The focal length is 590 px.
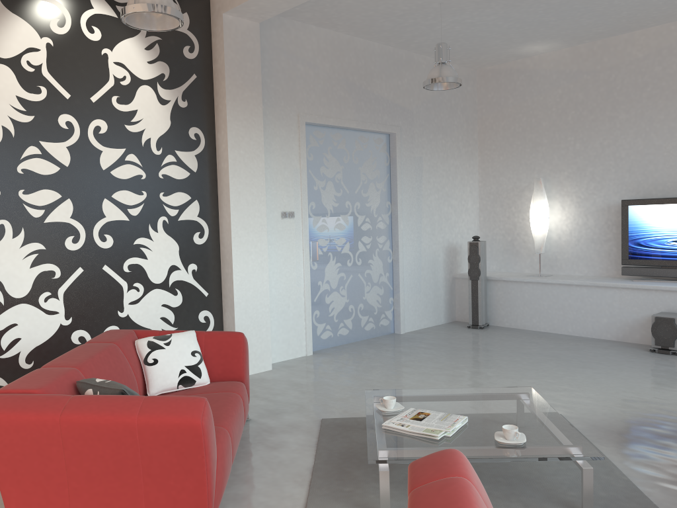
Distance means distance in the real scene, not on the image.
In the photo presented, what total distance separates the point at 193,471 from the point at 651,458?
2.60m

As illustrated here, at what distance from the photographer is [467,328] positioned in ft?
24.7

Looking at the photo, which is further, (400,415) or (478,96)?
(478,96)

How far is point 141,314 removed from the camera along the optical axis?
4985 mm

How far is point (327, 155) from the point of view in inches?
257

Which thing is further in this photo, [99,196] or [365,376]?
[365,376]

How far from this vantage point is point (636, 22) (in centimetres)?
643

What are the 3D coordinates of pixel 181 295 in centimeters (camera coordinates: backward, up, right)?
(-524, -37, -140)

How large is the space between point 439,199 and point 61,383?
5.85 metres

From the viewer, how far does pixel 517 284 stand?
24.2ft

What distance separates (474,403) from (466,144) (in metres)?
5.31

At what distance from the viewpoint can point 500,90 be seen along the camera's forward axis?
8.05 metres

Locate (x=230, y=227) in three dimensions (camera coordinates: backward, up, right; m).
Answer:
(-5.35, 0.24, -0.99)

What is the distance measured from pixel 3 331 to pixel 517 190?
6.27m

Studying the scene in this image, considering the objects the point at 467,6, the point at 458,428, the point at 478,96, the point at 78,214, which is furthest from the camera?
the point at 478,96

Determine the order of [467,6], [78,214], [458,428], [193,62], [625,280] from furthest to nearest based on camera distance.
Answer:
[625,280] → [467,6] → [193,62] → [78,214] → [458,428]

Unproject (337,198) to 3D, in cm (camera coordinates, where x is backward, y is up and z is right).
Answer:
(-664, 63, -1)

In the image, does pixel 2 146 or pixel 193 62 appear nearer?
pixel 2 146

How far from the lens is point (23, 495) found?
241 cm

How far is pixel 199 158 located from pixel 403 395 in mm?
2908

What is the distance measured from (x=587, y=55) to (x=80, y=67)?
227 inches

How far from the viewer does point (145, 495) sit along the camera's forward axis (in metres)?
2.44

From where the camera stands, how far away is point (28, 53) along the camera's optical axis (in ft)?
14.3
